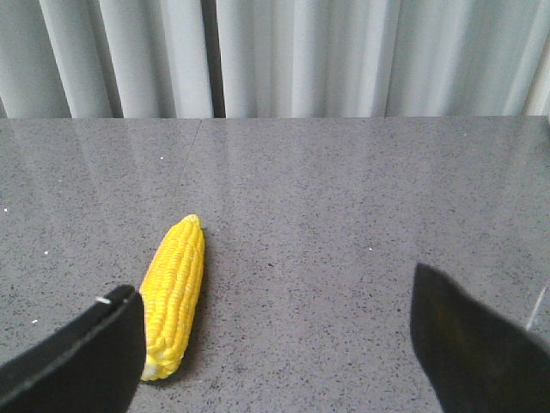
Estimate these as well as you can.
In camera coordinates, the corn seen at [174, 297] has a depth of 0.327 m.
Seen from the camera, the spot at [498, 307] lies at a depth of 0.377 m.
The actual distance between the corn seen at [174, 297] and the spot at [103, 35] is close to 0.508 m.
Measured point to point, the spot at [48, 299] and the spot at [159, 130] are 0.359 m apart.
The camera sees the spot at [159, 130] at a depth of 0.685 m.
